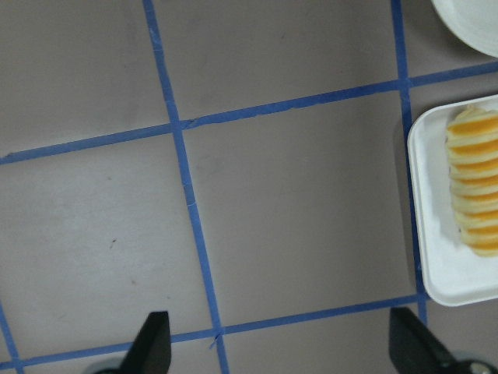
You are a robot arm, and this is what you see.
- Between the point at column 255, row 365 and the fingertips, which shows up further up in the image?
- the fingertips
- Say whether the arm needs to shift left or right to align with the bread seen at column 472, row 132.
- right
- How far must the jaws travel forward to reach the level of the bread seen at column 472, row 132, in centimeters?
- around 19.3 cm
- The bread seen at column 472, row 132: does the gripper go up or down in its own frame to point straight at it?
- up
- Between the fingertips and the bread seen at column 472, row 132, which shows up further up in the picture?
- the bread seen at column 472, row 132
